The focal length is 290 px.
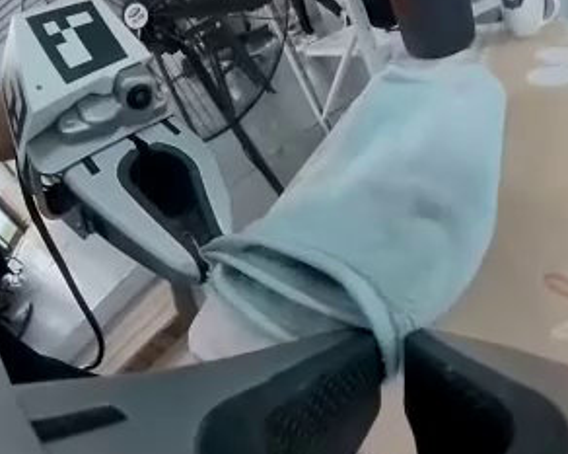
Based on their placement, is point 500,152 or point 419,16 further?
point 419,16

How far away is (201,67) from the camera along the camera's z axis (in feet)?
2.83

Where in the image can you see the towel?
[390,195]

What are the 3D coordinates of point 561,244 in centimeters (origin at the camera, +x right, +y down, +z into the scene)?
(17.7, 1.9, 13.6)

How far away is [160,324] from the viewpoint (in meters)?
1.25

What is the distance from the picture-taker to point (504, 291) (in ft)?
0.48

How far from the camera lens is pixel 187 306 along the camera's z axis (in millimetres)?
1348

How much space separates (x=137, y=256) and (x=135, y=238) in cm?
1.2

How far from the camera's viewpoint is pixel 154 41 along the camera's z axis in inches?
29.69

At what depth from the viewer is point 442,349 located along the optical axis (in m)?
0.08

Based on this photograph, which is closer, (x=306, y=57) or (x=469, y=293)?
(x=469, y=293)

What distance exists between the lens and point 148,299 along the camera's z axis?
1411 mm

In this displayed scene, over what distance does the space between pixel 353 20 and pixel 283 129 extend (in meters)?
0.96

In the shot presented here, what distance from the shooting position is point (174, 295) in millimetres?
1328

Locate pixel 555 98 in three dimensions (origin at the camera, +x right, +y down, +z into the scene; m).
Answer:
(0.287, -0.139, 0.206)

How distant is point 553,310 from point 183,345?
133.0 centimetres

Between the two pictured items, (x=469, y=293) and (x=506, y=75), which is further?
(x=506, y=75)

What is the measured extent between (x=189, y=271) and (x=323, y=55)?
1.21 m
